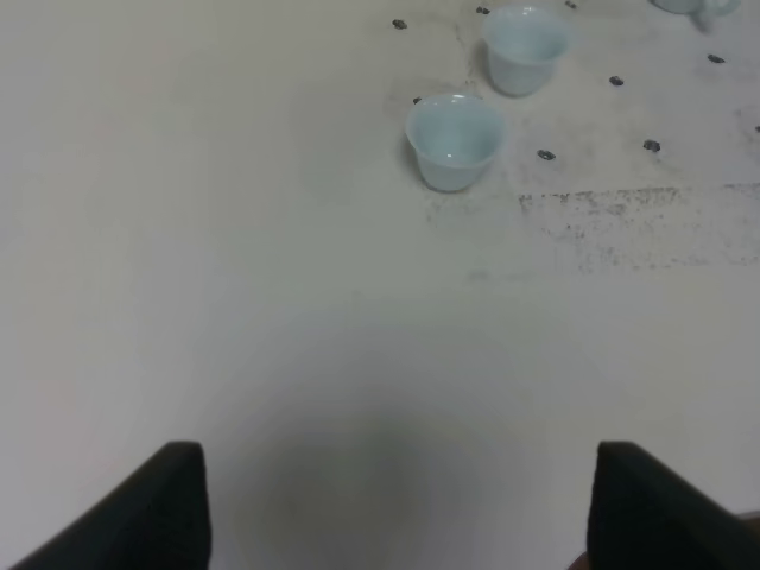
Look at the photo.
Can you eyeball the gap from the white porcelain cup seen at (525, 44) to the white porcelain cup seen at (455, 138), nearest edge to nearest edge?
about 50 millimetres

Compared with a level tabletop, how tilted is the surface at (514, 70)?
about 78°

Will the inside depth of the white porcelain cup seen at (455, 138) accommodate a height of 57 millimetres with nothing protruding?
nope

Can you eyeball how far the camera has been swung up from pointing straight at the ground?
about 33°

